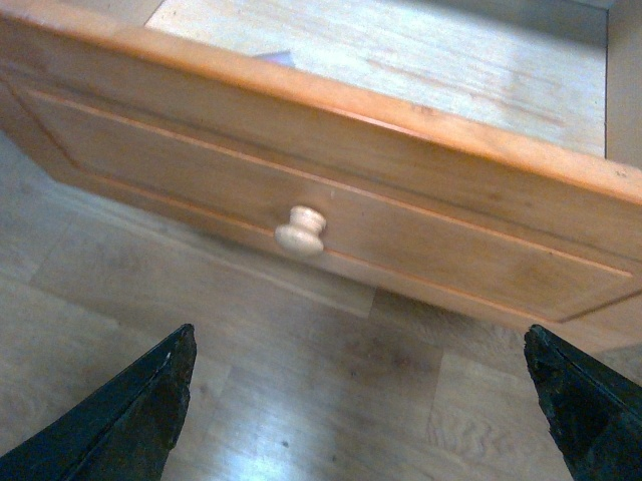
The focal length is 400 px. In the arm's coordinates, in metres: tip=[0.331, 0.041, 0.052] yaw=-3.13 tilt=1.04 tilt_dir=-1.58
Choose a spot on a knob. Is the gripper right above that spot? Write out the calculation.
Knob: at (299, 228)
Going straight down, the gripper lands at: (314, 439)
Gap right in the image ≈ -0.017 m
Gap up in the image ≈ 0.069 m
Image right, in the arm's axes = (cos(yaw), sin(yaw)) = (cos(-3.13), sin(-3.13)) = (-1.000, -0.012)
Image up, in the arm's axes = (-sin(yaw), cos(yaw)) = (0.012, -1.000)
Move = gap right · image right + gap up · image up = -0.017 · (-1.000, -0.012) + 0.069 · (0.012, -1.000) = (0.018, -0.069) m
New position = tip + move = (0.331, 0.041) + (0.018, -0.069) = (0.349, -0.028) m
Length of the move = √(0.018² + (-0.069)²) = 0.071 m
Lined up (within 0.02 m)? 0.071 ≥ 0.02, so no
